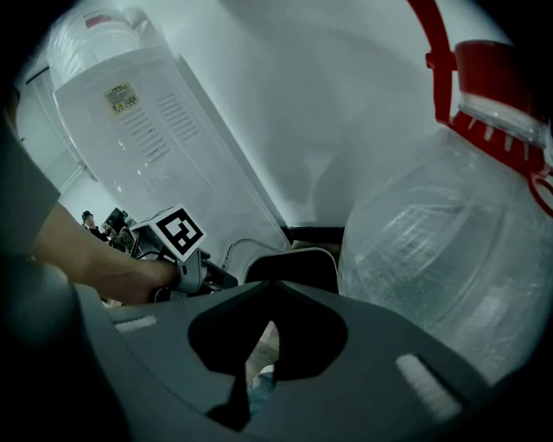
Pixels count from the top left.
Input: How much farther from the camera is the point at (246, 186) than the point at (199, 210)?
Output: 3.7 inches
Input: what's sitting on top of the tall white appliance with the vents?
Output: a clear plastic-looking jug is sitting on top of it.
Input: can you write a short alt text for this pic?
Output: fisheye view from a gripper showing a big clear bottle with a red cap and handle beside a white vented appliance, with someone's arm at the left.
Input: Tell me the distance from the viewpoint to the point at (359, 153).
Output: 8.7 inches
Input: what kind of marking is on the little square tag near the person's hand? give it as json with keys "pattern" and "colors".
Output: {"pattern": "blocky square code marker", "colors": ["black", "white"]}
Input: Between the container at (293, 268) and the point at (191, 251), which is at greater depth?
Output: The container at (293, 268)
